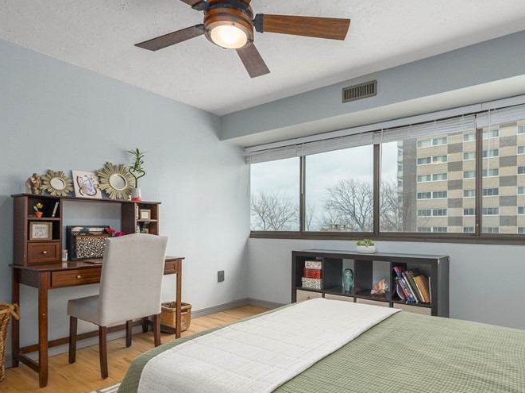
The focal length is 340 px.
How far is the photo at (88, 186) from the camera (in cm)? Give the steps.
Edge pixels: (73, 184), (99, 184)
True size ≈ 22.6 cm
Size in the image = 99 - 73 = 26 px
Depth = focal length · true size / size in the image = 340 · 22.6 / 26 = 295.5 cm
